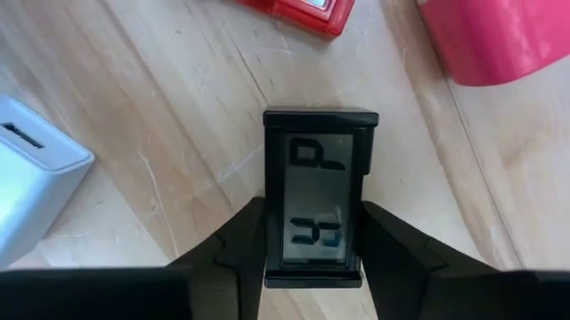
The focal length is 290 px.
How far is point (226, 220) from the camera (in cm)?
10.4
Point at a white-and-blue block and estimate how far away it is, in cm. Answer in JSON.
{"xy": [36, 181], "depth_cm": 8.2}
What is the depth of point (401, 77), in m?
0.091
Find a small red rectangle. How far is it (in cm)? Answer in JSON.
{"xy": [297, 13], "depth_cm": 7.8}
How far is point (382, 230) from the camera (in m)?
0.079
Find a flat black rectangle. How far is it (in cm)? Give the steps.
Location: (321, 207)
Edges: (320, 108), (320, 287)
Size in pixels = 287 - 108 = 179 px
Real size ≈ 5.7 cm
Depth = focal length · real size / size in pixels = 290 · 5.7 / 179 = 9.2 cm
